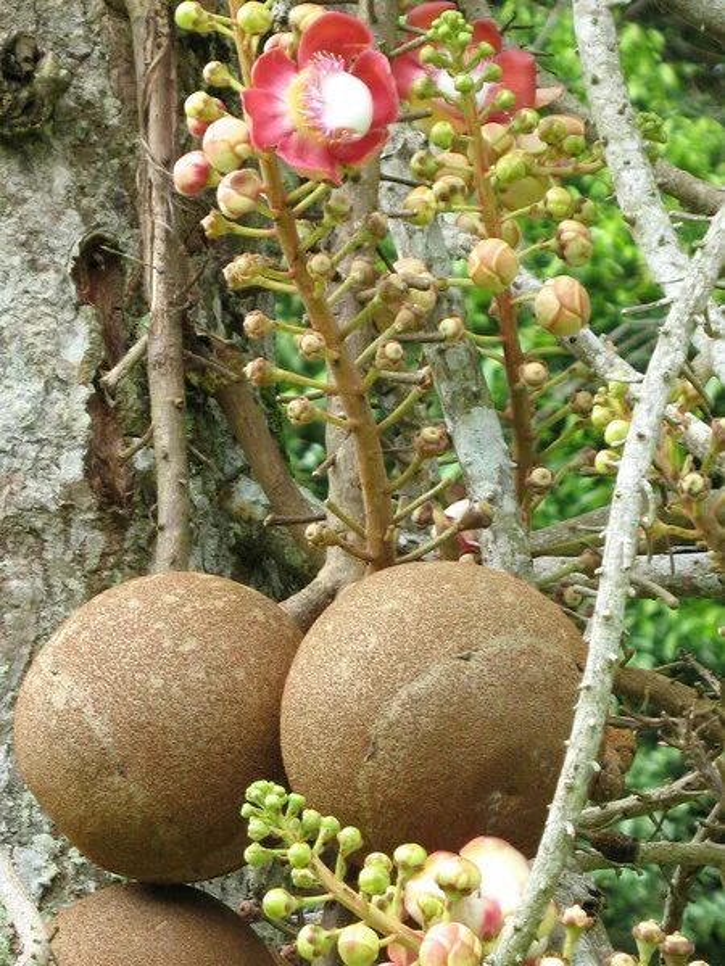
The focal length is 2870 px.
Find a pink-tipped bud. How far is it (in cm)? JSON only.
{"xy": [563, 306], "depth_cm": 178.9}
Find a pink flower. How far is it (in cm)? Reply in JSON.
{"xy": [323, 99], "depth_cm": 173.0}
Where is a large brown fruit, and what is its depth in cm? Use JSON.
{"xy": [157, 722], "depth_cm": 171.2}
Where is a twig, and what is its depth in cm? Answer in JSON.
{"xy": [124, 364], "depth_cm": 204.4}
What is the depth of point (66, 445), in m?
2.063
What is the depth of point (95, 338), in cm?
210.3
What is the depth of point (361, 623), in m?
1.659
